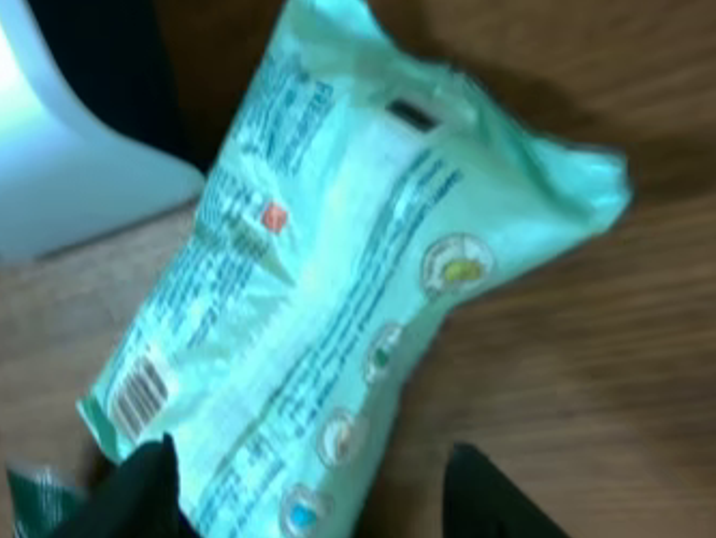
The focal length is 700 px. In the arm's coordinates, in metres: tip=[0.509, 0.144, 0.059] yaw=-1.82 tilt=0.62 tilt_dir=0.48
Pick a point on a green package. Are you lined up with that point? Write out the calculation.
Green package: pixel (390, 199)
Where the gripper would land if lowered vertically: (383, 420)
Offset right in the picture ≈ 0.004 m
Offset up in the picture ≈ 0.038 m
Picture right, in the arm's axes = (cos(yaw), sin(yaw)) = (cos(-1.82), sin(-1.82)) = (-0.247, -0.969)
Picture up, in the arm's axes = (-sin(yaw), cos(yaw)) = (0.969, -0.247)
Move = offset right × picture right + offset up × picture up = 0.004 × (-0.247, -0.969) + 0.038 × (0.969, -0.247) = (0.036, -0.013) m
New position = tip + move = (0.509, 0.144) + (0.036, -0.013) = (0.545, 0.131) m
Length of the move = √(0.036² + (-0.013)²) = 0.038 m
Lined up (within 0.02 m)? 0.038 ≥ 0.02, so no
